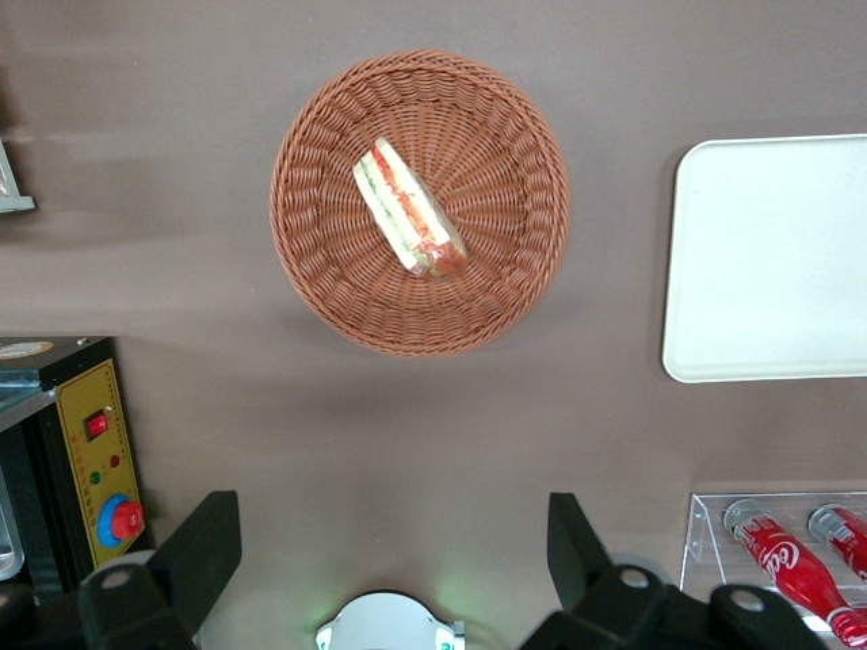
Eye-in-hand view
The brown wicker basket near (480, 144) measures 28.8 cm across.
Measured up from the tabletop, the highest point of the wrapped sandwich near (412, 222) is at 13.5 cm.
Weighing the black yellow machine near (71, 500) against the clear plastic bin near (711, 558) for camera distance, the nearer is the black yellow machine.
